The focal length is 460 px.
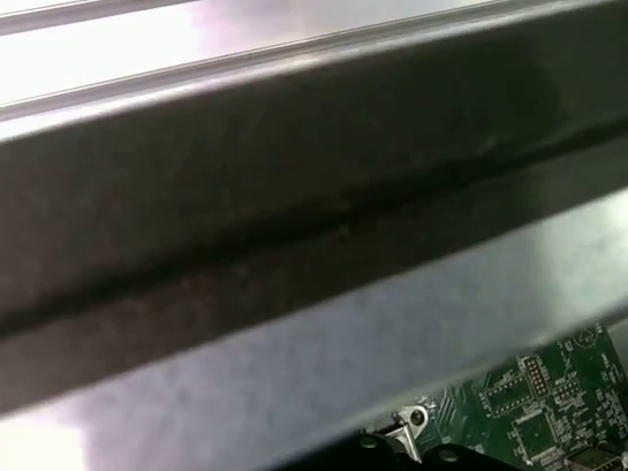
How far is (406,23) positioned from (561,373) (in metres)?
0.177

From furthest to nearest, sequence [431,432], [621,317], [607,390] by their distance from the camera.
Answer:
1. [621,317]
2. [607,390]
3. [431,432]

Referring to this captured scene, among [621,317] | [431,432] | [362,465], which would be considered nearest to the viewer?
[362,465]

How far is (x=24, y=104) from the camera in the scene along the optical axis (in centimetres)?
18.5

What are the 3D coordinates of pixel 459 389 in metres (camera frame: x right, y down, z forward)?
(0.058, 0.061, 0.182)

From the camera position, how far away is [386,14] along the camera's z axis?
0.738ft

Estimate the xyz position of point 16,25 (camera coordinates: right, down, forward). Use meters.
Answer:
(-0.128, -0.090, 0.190)

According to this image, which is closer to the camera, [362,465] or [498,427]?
[362,465]

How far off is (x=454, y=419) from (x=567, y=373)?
5.6 centimetres

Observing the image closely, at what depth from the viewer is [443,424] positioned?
178 mm

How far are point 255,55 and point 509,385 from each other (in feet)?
0.594

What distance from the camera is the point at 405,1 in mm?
228

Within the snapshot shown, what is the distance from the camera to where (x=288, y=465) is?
9.8 centimetres

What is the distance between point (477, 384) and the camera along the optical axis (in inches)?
7.26

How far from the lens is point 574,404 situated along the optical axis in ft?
0.631

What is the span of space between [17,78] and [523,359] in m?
0.242

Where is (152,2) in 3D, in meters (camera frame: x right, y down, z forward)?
(-0.074, -0.107, 0.205)

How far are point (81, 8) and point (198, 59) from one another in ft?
0.183

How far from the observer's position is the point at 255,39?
0.695 ft

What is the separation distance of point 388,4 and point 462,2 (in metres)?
0.039

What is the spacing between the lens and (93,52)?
0.195 m

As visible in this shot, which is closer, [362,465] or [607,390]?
[362,465]
